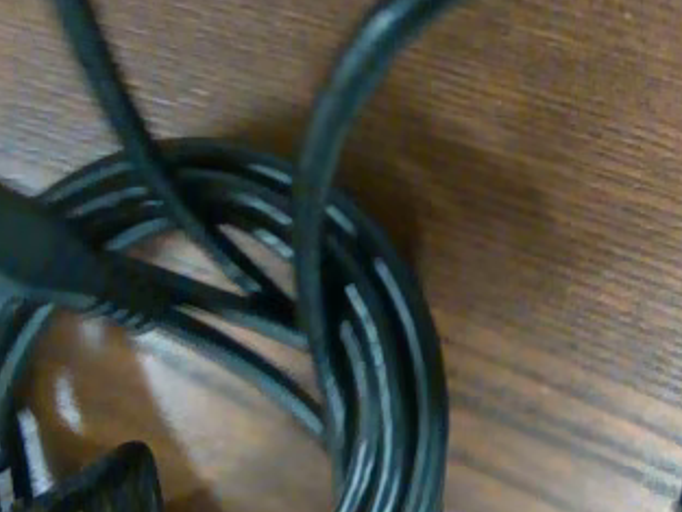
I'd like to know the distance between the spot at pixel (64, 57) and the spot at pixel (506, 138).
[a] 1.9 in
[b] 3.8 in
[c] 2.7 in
[b]
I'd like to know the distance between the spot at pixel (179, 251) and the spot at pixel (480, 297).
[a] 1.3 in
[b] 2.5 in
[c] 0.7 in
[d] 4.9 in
[b]
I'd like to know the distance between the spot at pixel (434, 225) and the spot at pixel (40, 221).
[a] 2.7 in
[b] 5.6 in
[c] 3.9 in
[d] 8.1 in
[a]
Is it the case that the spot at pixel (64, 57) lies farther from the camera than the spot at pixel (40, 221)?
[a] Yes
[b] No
[a]
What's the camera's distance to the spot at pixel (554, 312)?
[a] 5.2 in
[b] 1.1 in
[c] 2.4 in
[a]
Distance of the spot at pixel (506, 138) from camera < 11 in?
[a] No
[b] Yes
[b]
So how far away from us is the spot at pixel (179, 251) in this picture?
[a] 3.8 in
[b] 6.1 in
[b]
